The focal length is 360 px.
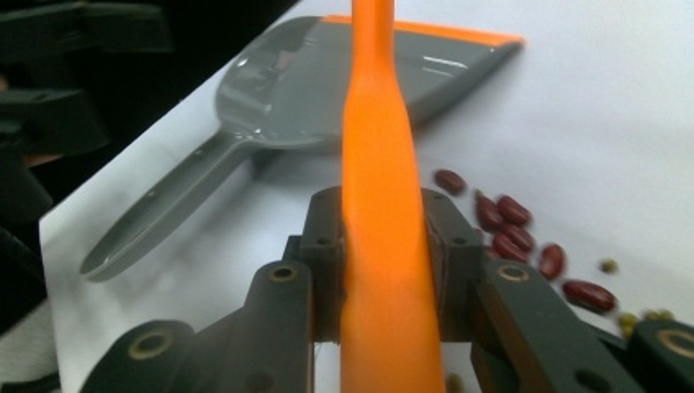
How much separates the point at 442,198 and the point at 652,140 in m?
0.110

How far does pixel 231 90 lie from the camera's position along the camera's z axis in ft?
0.809

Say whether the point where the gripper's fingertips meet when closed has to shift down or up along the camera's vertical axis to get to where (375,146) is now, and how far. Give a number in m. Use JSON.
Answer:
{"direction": "up", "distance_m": 0.018}

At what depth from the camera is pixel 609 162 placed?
14.4 cm

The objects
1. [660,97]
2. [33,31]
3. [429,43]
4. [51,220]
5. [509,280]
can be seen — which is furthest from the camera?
[51,220]

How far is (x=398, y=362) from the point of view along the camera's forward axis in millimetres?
66

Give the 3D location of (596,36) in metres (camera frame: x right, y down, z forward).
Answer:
(0.131, -0.083, 0.185)

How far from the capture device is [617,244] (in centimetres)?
12.6

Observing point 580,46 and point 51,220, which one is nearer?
point 580,46

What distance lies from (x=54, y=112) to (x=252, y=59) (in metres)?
0.174

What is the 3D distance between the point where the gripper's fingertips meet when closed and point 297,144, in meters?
0.079

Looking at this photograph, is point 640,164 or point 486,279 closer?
point 486,279

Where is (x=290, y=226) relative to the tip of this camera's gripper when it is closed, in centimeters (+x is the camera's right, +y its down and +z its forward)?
(-3.9, 1.0, 7.9)

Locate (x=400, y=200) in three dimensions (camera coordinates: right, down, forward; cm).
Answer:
(1.2, 0.1, 8.1)

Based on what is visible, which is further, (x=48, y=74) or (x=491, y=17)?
(x=491, y=17)

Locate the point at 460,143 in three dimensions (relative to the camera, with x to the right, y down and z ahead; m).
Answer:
(0.058, -0.026, 0.179)

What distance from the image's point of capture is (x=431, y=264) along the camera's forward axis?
0.258 feet

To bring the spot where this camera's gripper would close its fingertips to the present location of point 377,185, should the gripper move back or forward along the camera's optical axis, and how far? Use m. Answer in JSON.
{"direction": "back", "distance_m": 0.032}

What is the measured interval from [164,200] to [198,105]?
15.8cm

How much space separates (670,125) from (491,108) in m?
0.071

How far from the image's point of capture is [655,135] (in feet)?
0.470

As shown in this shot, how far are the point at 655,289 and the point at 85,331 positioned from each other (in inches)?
10.73

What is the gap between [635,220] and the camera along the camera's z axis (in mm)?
128

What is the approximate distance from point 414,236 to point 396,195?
1.0cm

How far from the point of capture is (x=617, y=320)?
11.3cm

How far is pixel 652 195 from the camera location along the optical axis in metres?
0.130

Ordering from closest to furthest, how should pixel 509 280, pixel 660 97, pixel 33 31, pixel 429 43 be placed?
pixel 509 280 → pixel 660 97 → pixel 33 31 → pixel 429 43
